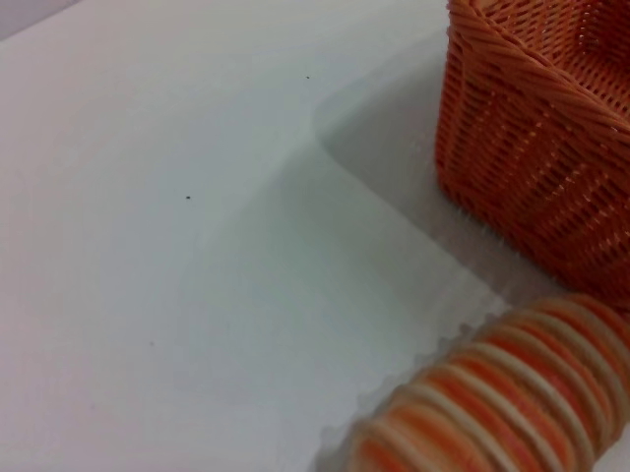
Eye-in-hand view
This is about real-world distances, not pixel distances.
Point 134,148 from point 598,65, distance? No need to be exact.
The estimated distance from point 598,65 to point 134,148 is 338 mm.
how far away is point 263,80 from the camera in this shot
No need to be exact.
Looking through the camera, point 263,80 is about 340 mm away.
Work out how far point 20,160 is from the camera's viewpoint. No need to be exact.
Relative to the camera, point 20,160 sits at a depth of 260 mm.
